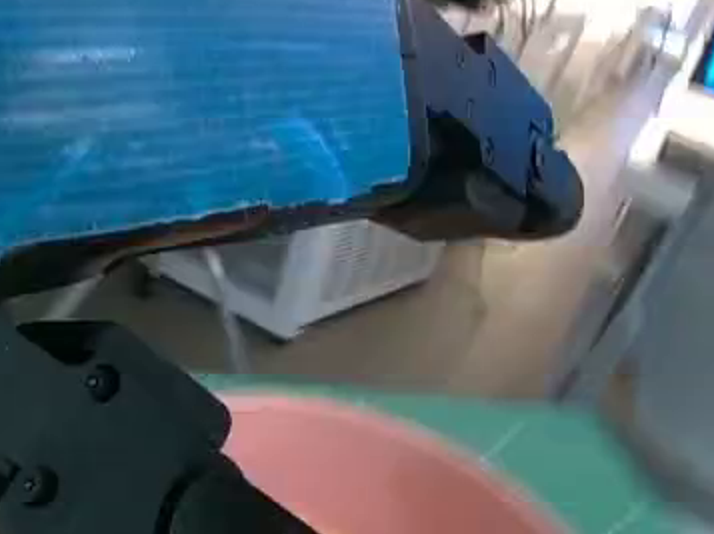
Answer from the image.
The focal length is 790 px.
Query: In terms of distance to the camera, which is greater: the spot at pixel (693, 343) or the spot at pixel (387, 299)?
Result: The spot at pixel (387, 299)
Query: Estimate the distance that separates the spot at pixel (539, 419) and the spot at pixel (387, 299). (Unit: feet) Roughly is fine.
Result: Approximately 4 ft
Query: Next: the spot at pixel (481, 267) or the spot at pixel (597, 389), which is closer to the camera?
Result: The spot at pixel (597, 389)
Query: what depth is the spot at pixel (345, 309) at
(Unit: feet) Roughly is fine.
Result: Approximately 5 ft
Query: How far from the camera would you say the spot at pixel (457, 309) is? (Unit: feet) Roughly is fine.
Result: Approximately 6 ft
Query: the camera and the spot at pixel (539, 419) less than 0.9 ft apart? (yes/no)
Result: No
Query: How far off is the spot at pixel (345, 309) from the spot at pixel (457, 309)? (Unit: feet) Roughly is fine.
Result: Approximately 1 ft
